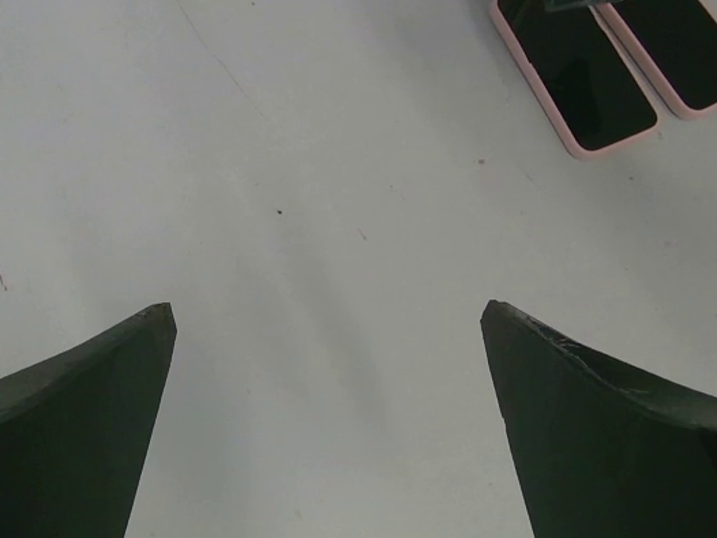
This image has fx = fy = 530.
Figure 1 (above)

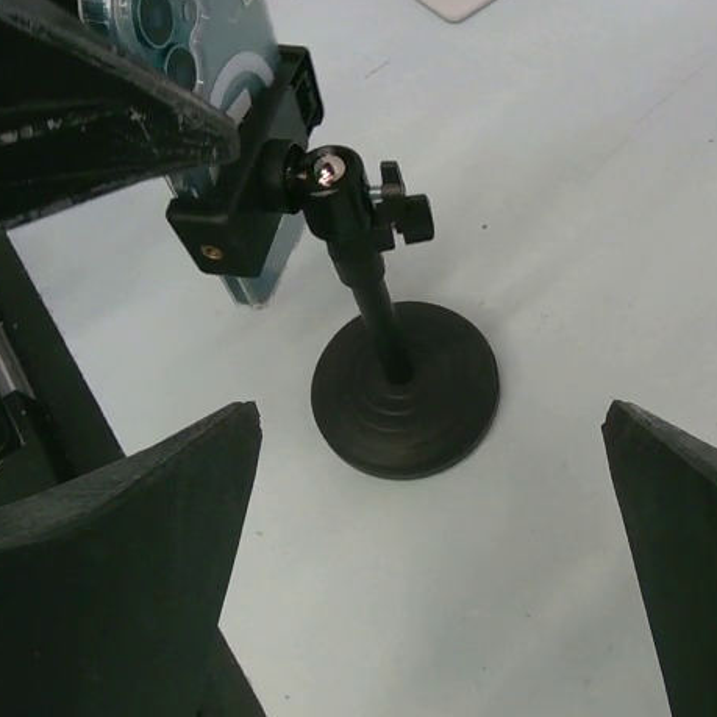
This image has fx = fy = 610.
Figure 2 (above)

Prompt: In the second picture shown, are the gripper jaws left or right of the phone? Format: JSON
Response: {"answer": "right"}

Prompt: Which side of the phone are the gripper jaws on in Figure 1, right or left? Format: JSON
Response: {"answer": "left"}

